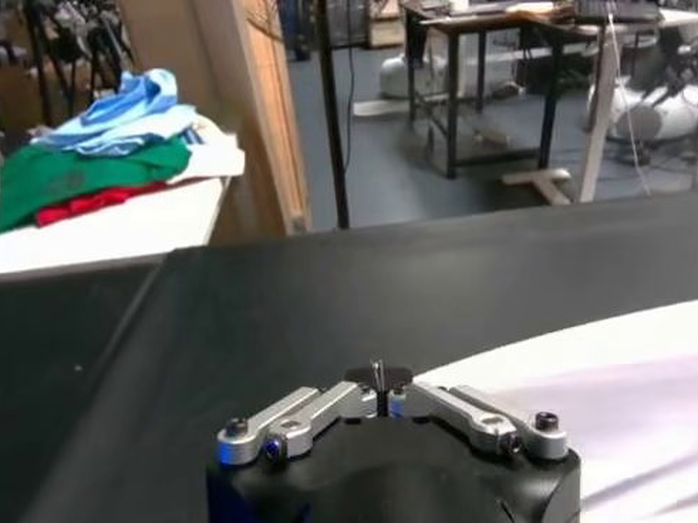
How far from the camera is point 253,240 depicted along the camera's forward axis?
0.552m

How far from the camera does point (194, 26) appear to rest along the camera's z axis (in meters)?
1.219

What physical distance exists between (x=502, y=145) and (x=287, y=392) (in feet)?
8.729

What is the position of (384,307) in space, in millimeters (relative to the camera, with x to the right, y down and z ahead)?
(33, 42, 430)

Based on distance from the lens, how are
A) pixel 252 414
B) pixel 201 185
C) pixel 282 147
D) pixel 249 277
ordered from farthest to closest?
1. pixel 282 147
2. pixel 201 185
3. pixel 249 277
4. pixel 252 414

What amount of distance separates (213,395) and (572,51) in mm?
3901

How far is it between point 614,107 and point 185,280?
271.1 cm

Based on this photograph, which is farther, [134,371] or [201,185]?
[201,185]

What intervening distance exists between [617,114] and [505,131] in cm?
66.0

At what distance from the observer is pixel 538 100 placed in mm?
3399

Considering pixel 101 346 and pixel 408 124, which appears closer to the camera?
pixel 101 346

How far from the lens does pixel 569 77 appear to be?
3422 mm

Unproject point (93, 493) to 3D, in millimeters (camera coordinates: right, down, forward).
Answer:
(-167, 151, 304)

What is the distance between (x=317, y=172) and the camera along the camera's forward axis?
8.919 feet

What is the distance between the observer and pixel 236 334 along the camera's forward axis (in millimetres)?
420

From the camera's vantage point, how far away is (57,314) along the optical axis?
475 mm

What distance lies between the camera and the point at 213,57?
1.158m

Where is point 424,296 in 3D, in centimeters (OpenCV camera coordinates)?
(7.1, 3.3, 43.7)

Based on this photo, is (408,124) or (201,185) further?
(408,124)

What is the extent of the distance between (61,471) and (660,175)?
2641 millimetres

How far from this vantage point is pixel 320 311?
1.423ft

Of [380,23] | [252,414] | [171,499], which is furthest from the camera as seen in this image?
[380,23]

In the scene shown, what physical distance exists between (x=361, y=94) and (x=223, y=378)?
3.888 m
